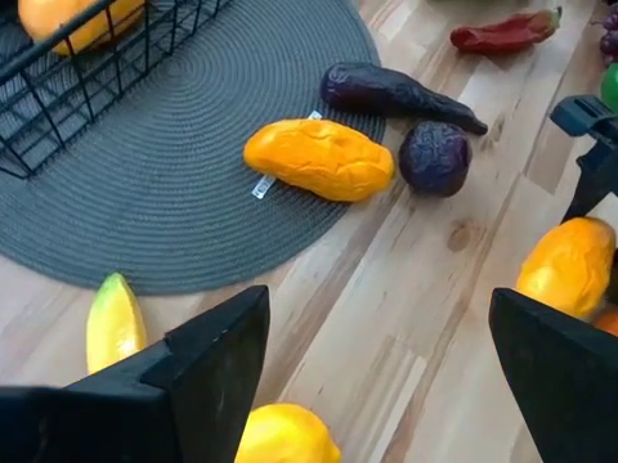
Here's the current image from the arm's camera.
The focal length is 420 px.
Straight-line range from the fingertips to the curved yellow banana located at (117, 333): twenty-two centimetres.
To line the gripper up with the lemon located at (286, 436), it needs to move five centimetres to the left.
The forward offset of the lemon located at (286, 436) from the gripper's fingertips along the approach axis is ten centimetres.
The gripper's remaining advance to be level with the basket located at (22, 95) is twenty-three centimetres.
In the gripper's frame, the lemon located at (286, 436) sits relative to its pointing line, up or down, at fourteen centimetres down.
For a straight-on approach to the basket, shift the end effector twenty-six centimetres to the left and five centimetres up.
